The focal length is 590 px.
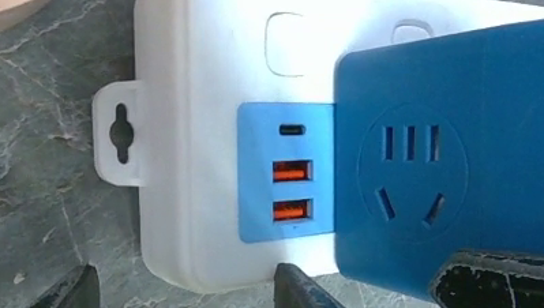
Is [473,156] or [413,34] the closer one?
[473,156]

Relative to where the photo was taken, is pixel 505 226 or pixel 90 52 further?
pixel 90 52

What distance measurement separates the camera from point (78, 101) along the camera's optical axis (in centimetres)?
14.9

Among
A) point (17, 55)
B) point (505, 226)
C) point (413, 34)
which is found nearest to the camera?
point (505, 226)

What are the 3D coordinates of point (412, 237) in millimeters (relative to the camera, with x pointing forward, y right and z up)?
(134, 30, -19)

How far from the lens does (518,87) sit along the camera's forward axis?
116 millimetres

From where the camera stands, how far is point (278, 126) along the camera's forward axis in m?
0.14

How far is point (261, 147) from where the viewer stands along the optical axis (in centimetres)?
14.2

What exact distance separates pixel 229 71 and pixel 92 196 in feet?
0.16

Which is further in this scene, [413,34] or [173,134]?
[413,34]

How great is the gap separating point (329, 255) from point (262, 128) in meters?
0.04

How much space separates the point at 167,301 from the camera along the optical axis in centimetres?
16.4

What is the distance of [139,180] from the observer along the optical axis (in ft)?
0.46

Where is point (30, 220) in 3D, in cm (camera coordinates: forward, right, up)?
(14.2, -6.1, -1.6)

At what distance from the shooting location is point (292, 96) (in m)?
0.15

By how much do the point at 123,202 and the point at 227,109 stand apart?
4.2cm

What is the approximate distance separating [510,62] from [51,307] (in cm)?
9.8

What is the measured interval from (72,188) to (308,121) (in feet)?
0.20

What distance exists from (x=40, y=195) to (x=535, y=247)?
0.11 meters

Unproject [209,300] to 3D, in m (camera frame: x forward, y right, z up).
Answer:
(0.172, -0.019, -0.044)

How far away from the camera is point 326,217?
0.499 feet

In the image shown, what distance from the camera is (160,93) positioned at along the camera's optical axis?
0.443 feet

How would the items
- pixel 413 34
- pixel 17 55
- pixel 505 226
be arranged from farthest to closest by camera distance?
1. pixel 413 34
2. pixel 17 55
3. pixel 505 226
